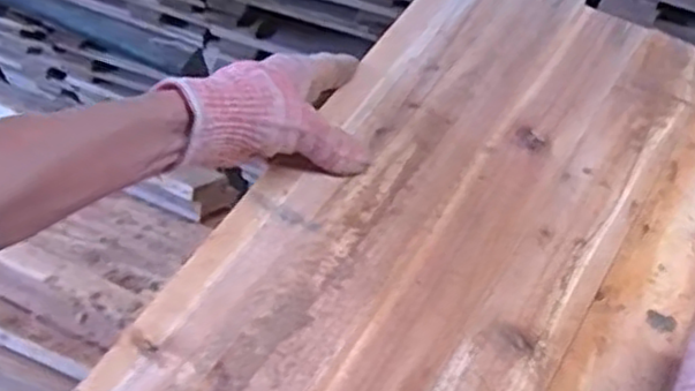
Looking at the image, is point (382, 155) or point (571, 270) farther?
point (382, 155)

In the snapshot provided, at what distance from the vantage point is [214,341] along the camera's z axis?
1.607 feet

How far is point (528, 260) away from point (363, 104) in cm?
18.3

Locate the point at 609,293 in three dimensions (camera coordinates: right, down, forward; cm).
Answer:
(17.3, 6.4, 49.3)

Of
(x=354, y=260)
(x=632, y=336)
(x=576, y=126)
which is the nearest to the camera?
(x=632, y=336)

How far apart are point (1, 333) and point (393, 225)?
1.642 feet

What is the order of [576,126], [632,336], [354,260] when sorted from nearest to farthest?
[632,336], [354,260], [576,126]

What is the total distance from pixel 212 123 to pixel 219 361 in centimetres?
14.4

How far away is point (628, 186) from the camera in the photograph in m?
0.545

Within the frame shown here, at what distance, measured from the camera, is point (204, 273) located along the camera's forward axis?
1.717ft

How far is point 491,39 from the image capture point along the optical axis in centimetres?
64.5

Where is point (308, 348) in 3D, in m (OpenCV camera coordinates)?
(-0.024, 0.096, 0.482)

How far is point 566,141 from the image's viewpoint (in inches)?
22.57

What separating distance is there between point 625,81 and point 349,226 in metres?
0.252

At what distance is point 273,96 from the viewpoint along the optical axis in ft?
1.692

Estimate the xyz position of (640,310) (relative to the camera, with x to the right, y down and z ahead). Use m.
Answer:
(0.191, 0.075, 0.484)

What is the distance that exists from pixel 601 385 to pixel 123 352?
11.62 inches

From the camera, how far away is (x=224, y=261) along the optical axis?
0.528 meters

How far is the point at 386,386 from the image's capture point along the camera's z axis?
0.464 metres

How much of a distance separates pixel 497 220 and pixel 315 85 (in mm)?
162

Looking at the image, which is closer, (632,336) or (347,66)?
(632,336)

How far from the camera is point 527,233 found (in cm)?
52.3

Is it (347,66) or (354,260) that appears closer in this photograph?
(354,260)
